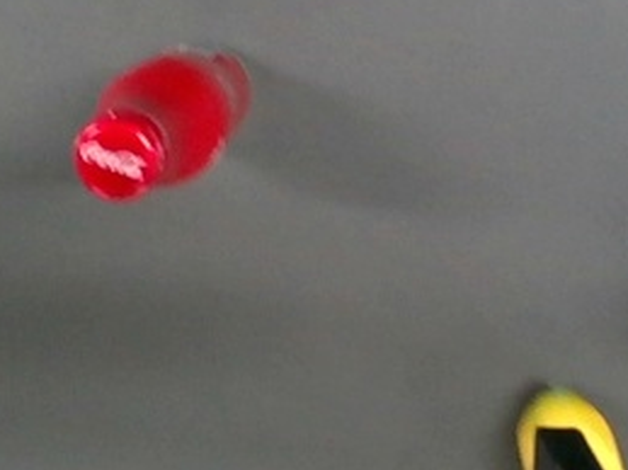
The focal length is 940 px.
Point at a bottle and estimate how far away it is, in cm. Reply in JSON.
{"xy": [168, 112], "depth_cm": 33.6}
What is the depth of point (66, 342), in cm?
50.5
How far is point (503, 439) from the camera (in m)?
0.511
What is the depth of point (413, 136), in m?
0.487
